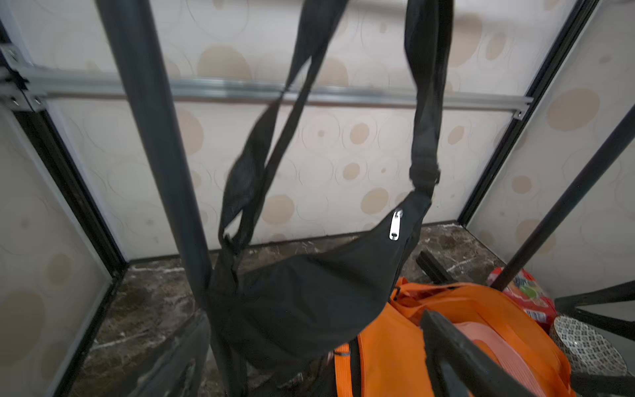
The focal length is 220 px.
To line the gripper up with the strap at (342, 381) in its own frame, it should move 4.6 cm to the right and 32.6 cm down.
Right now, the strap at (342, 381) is 35.6 cm from the gripper tips.
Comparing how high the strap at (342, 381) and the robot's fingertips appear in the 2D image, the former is lower.
